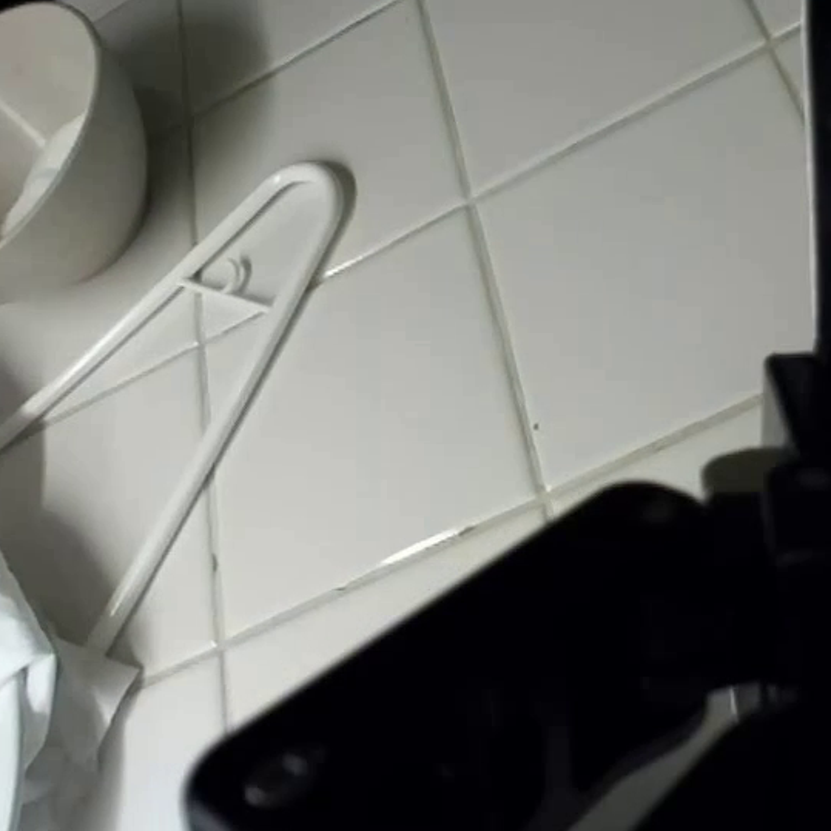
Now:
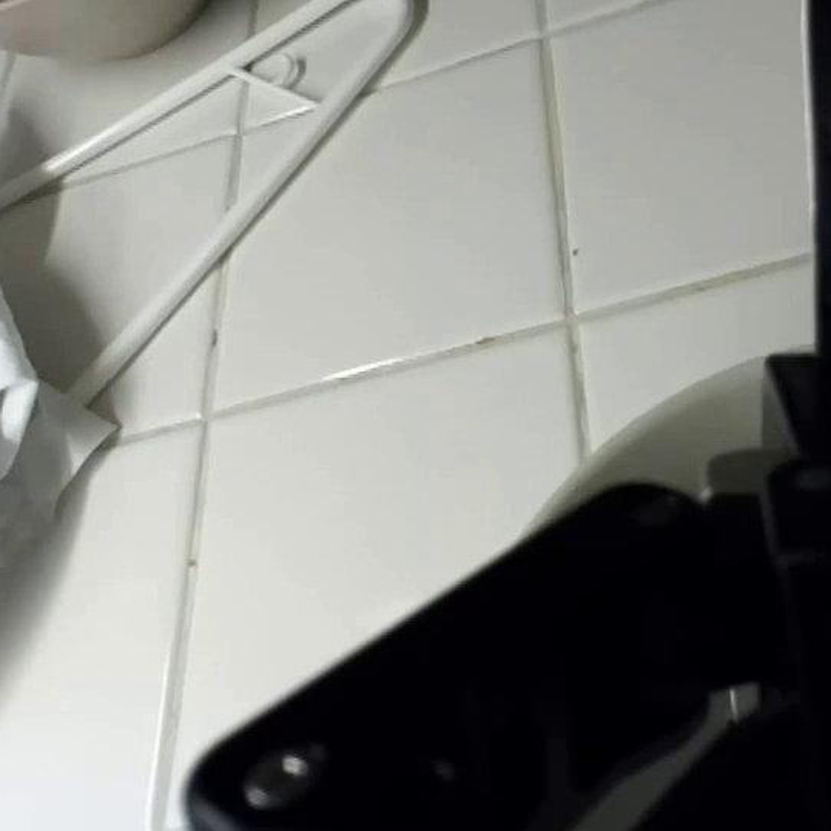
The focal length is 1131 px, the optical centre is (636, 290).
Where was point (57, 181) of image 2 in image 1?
[39, 420]
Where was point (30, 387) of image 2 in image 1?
[48, 660]
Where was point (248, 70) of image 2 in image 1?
[197, 279]
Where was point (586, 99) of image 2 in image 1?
[521, 262]
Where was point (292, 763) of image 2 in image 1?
on the gripper
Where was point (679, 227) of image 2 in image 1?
[629, 385]
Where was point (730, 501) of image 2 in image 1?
on the gripper
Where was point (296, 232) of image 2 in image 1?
[272, 440]
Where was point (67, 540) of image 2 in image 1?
[113, 790]
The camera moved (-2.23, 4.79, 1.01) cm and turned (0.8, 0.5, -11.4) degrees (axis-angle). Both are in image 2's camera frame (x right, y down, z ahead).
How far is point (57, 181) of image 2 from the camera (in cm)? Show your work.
Same point in image 1: (39, 420)
Lens distortion: small
Without the rotation = (39, 420) rotated by (-0.8, -0.5, 11.4) degrees = (10, 314)
Disparity in y = 314 - 181 = 133 px
Pixels from centre = 314 - 290 = 24 px
Depth = (focal length * move down - pixels from centre * move ahead) / disparity = (1131 * 4.79 - 24 * 1.01) / 133 = (5417.49 - 24.24) / 133 = 5393.25 / 133 = 40.6 cm
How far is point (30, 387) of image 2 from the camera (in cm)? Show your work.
Same point in image 1: (48, 660)
Lens distortion: small
Without the rotation = (48, 660) rotated by (-0.8, -0.5, 11.4) degrees = (-31, 553)
Disparity in y = 553 - 387 = 166 px
Pixels from centre = 553 - 290 = 263 px
Depth = (focal length * move down - pixels from centre * move ahead) / disparity = (1131 * 4.79 - 263 * 1.01) / 166 = (5417.49 - 265.63) / 166 = 5151.86 / 166 = 31.0 cm
